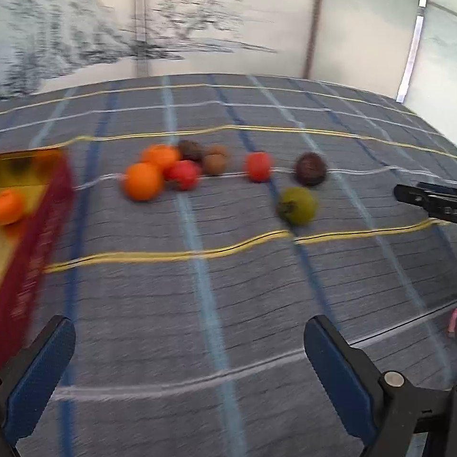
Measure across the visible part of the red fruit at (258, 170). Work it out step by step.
Actual size ≈ 3.4 cm
Edges: (258, 151), (258, 182)
Apparent size = 182 − 151 = 31 px
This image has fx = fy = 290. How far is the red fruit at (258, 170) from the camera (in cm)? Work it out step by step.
Depth = focal length × actual size ÷ apparent size = 290 × 3.4 ÷ 31 = 31.8 cm
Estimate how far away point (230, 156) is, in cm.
35.1
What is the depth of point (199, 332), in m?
0.194
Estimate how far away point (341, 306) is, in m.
0.208
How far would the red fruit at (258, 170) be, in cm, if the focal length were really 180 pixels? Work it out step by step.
Depth = focal length × actual size ÷ apparent size = 180 × 3.4 ÷ 31 = 19.7 cm
